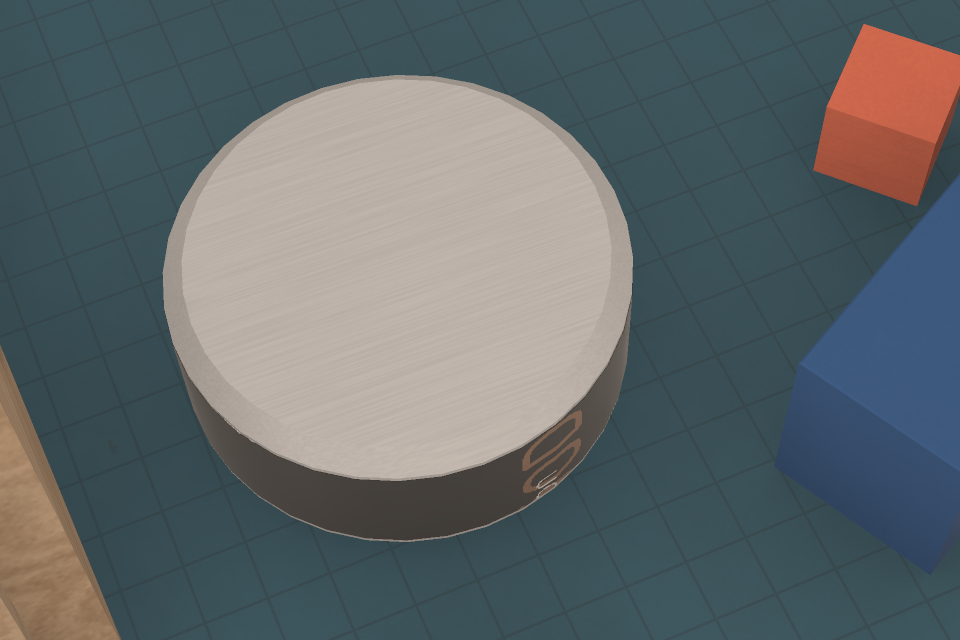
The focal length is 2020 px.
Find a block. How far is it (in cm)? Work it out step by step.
Position in the image: (889, 114)
Edge pixels: (863, 187), (914, 40)
Span in the image = √((914 − 863)² + (187 − 40)²) = 156 px
Actual span ≈ 3.1 cm
Distance from the camera = focal length × actual span / span in the image = 2020 × 3.1 / 156 = 40.1 cm
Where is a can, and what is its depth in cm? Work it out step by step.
Position in the image: (401, 306)
Edge pixels: (164, 308), (630, 308)
Span in the image = 630 − 164 = 466 px
Actual span ≈ 8.3 cm
Distance from the camera = focal length × actual span / span in the image = 2020 × 8.3 / 466 = 36.0 cm
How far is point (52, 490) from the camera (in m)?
0.327
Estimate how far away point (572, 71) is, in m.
0.424
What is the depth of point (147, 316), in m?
0.397
